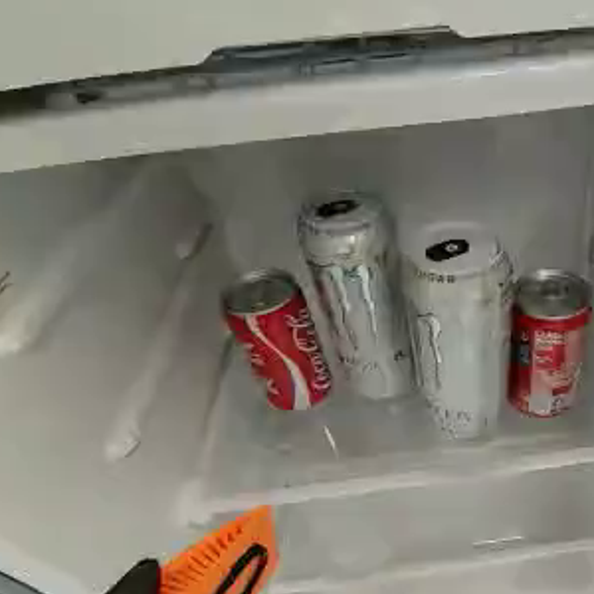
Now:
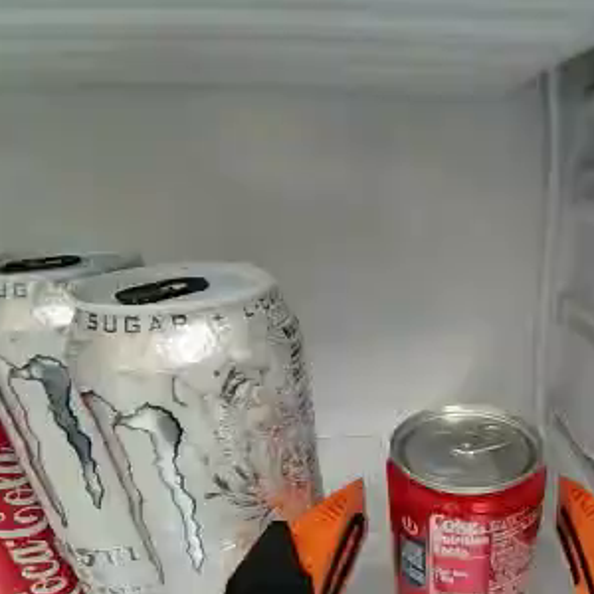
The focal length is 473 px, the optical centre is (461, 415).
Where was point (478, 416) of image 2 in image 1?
[553, 275]
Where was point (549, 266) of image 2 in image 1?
out of view
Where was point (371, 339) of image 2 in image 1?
[461, 206]
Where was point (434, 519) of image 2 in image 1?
[537, 332]
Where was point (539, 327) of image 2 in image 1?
[588, 187]
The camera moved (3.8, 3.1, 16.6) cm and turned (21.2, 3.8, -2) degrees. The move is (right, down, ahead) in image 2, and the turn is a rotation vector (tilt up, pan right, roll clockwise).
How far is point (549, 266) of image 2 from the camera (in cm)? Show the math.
Same point in image 1: out of view, so can't triangulate
Estimated depth ≈ 35.1 cm
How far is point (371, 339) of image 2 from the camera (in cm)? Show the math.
Same point in image 1: (461, 206)
Lens distortion: small
Corrected for the turn = (461, 206) rotated by (-21.2, -3.8, 2) degrees = (434, 393)
Parallax in x = 434 − 371 = 63 px
Pixels from centre = 434 − 461 = -27 px
Depth = (focal length × move right − pixels from centre × move ahead) ÷ parallax = (473 × 3.8 − (-27) × 16.6) ÷ 63 = (1797.4 − (-448.2)) ÷ 63 = 2245.6 ÷ 63 = 35.6 cm
